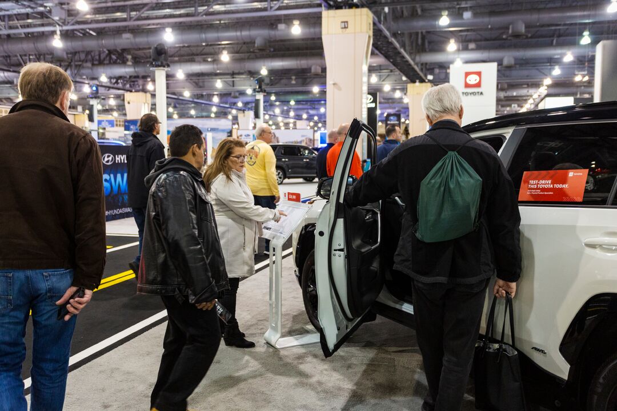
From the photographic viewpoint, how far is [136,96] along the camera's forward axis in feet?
86.5

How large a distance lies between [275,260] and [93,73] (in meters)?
23.3

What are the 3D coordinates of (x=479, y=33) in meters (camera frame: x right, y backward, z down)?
(6.87, -19.38, -6.94)

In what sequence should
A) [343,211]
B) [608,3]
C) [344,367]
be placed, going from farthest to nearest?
[608,3] > [344,367] > [343,211]

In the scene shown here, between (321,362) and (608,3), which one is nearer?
(321,362)

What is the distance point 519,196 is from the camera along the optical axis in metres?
2.53

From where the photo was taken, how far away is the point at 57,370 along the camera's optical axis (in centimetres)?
211

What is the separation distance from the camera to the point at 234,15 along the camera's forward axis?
49.8 ft

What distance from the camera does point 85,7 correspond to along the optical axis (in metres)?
13.0

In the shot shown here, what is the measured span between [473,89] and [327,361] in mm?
6834

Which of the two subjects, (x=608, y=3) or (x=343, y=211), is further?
(x=608, y=3)

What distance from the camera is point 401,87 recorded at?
1234 inches

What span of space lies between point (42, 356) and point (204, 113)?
152ft

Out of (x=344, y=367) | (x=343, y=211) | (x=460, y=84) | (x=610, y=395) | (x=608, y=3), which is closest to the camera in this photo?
(x=610, y=395)

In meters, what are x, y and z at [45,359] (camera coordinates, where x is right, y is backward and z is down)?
(-1.13, -2.07, 0.67)

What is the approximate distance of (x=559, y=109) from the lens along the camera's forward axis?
8.04 ft

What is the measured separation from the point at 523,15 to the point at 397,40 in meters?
3.94

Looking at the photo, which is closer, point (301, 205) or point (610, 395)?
point (610, 395)

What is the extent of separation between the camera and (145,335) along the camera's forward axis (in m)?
3.92

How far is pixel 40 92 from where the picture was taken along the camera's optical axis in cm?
204

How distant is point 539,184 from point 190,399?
91.6 inches

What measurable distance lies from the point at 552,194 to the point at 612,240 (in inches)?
15.7

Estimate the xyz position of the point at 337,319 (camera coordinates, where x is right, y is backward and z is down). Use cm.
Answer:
(17, -288, 68)
